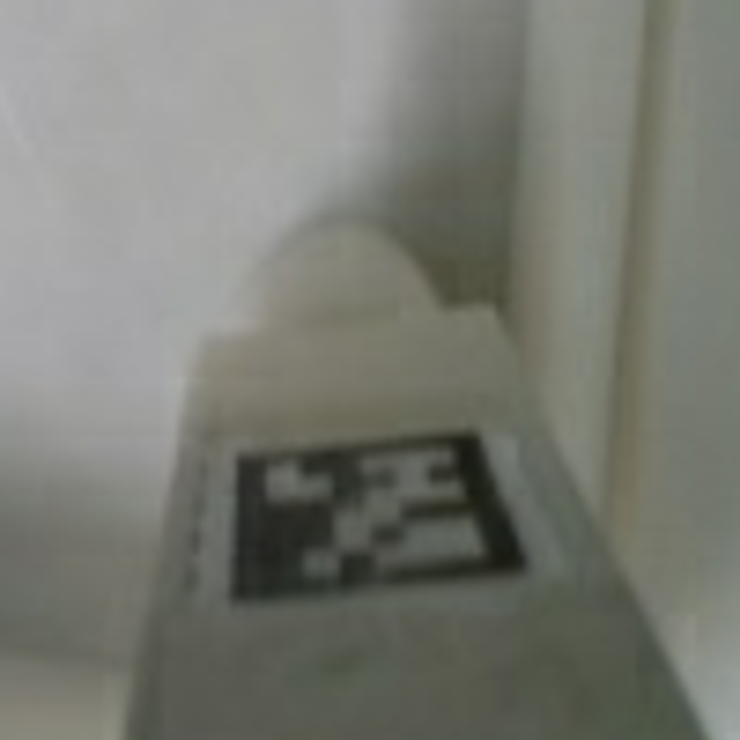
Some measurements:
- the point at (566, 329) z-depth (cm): 11.9
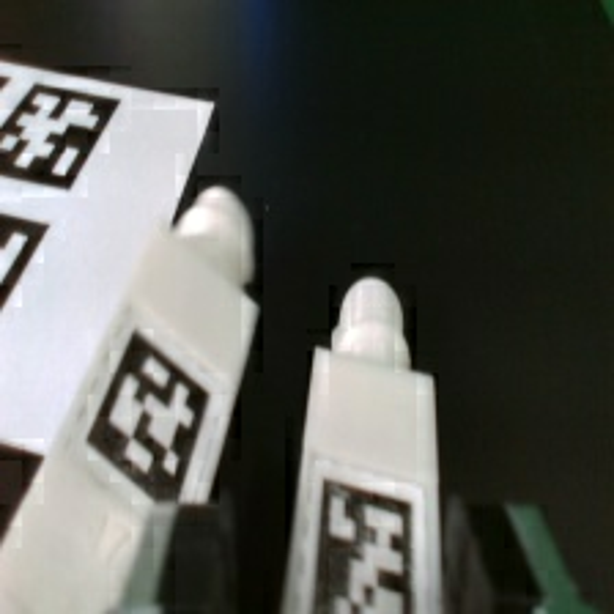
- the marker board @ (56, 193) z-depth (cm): 18.6
